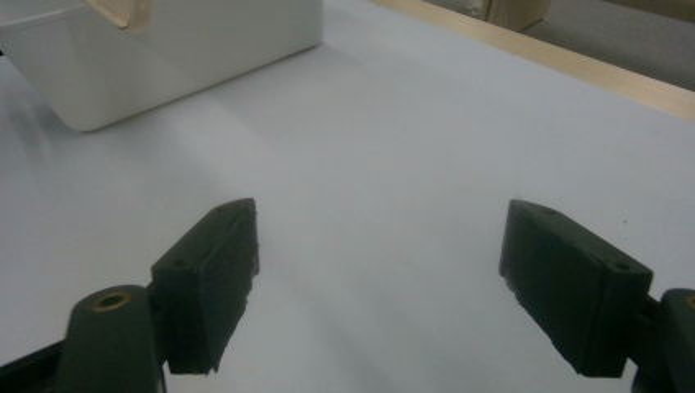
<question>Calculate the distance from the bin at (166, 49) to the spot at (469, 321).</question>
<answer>It's about 30.9 centimetres.</answer>
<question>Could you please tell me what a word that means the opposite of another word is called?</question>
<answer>An antonym</answer>
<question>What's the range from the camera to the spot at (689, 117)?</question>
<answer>Roughly 31.4 centimetres.</answer>
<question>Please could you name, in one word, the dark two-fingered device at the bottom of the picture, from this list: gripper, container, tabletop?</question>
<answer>Gripper</answer>
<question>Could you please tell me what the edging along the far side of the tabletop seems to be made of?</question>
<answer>Light-coloured wood</answer>
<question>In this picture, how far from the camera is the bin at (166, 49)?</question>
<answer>Depth: 29.9 centimetres.</answer>
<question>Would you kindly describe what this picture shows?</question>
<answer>An open, dark two-fingered gripper is held over a mostly bare white tabletop, with part of a white plastic container at the upper left.</answer>
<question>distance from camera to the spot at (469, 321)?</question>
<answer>18.3 centimetres from the camera.</answer>
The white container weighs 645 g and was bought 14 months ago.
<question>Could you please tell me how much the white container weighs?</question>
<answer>The white container weighs 645 g.</answer>
